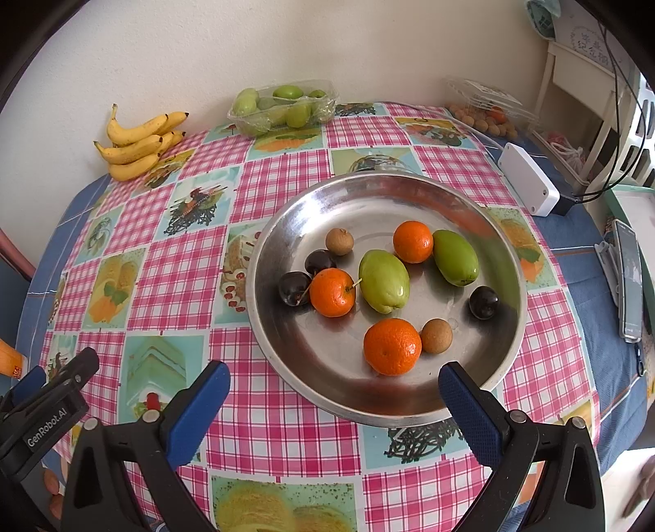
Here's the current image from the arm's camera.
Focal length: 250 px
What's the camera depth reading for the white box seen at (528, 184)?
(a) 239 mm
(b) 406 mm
a
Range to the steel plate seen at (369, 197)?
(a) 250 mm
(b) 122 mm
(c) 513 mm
a
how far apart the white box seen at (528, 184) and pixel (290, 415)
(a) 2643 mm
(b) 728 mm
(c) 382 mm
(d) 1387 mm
c
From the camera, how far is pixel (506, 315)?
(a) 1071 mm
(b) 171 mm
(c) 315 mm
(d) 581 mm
b
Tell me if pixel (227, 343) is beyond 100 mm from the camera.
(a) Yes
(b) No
a
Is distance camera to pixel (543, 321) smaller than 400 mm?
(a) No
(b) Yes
b
